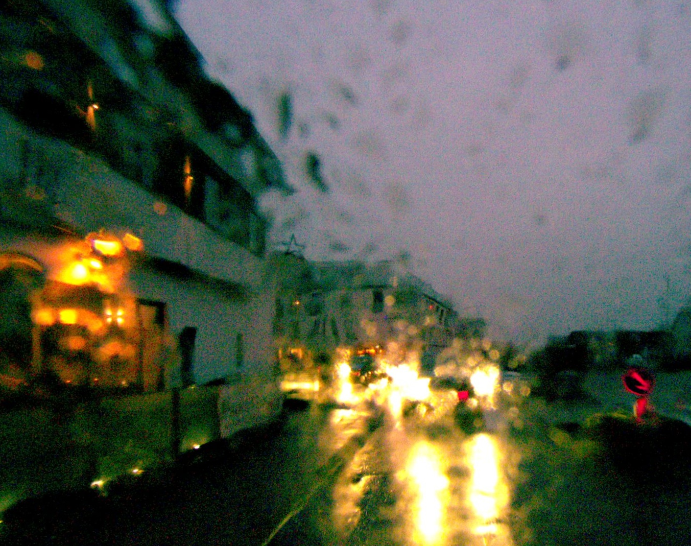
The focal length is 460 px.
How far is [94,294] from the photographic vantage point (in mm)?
8546

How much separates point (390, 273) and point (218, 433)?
48131 millimetres

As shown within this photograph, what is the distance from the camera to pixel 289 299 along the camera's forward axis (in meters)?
57.2

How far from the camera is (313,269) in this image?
5813cm

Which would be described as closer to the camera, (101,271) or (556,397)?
(101,271)

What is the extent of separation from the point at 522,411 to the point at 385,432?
15.3 feet

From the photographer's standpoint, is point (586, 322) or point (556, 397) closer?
point (586, 322)

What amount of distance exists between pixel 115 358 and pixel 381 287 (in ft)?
147

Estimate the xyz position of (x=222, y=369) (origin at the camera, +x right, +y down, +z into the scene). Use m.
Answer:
(-3.06, 2.55, 12.82)

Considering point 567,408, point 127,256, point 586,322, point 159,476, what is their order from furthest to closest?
1. point 567,408
2. point 127,256
3. point 586,322
4. point 159,476

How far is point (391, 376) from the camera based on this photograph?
20445mm

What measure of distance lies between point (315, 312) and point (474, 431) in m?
46.4

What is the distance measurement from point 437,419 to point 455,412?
1.73 feet

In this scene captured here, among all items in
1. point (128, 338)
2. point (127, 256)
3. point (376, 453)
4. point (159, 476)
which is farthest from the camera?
point (128, 338)

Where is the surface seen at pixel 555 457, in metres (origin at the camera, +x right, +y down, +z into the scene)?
(3.41, 2.95, 6.71)

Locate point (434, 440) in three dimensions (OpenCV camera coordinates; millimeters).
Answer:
(1771, 3284, 8738)

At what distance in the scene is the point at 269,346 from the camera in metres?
16.3

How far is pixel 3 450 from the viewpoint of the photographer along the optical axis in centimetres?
390

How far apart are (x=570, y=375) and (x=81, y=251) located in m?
22.9

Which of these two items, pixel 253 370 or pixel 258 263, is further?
pixel 258 263

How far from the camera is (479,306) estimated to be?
194 feet

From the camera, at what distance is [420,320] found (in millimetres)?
51453

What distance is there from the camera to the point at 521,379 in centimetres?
2329
